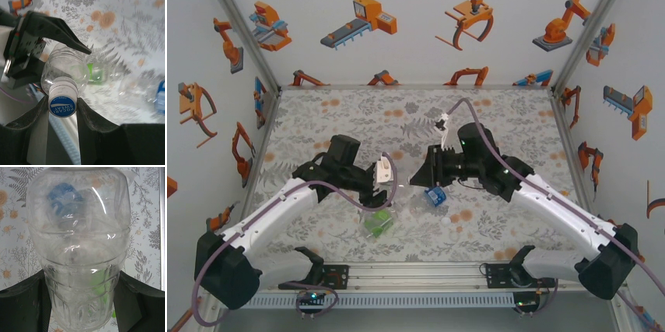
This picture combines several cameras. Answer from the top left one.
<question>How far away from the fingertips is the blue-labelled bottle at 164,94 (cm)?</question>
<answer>19.3 centimeters</answer>
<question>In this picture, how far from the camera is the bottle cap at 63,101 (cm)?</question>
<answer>12.7 centimeters</answer>
